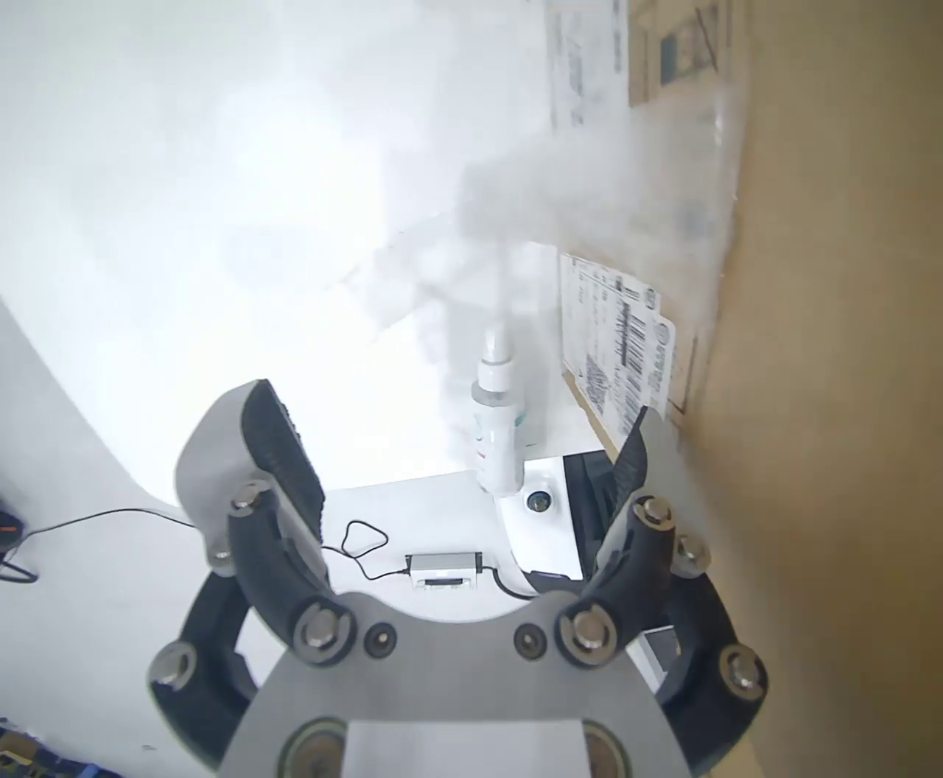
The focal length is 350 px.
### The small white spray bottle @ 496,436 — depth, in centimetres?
25.4 centimetres

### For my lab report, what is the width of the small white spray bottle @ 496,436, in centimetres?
3.7 centimetres

